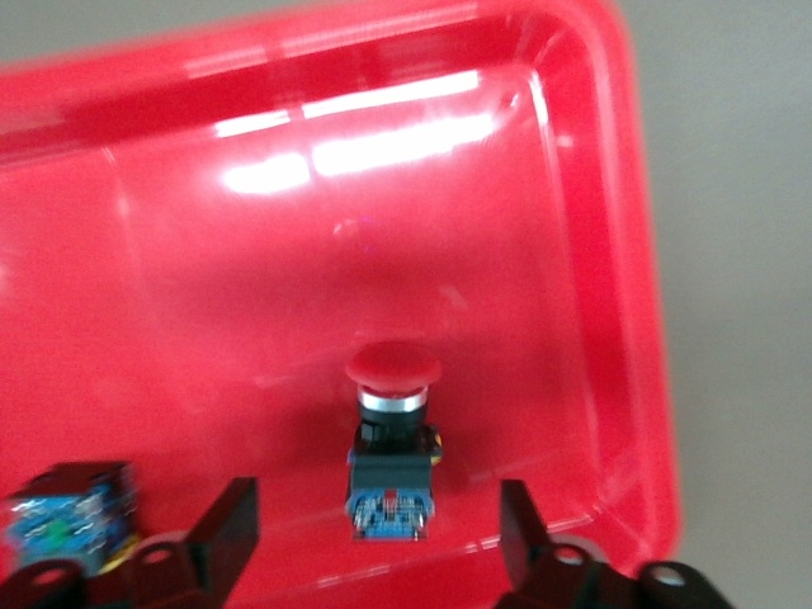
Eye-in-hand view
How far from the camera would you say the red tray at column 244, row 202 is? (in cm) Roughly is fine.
20 centimeters
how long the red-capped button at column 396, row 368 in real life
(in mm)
41 millimeters
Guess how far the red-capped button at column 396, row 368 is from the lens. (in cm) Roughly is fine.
21 centimeters
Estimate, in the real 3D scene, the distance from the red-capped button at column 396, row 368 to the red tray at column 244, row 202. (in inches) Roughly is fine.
4 inches
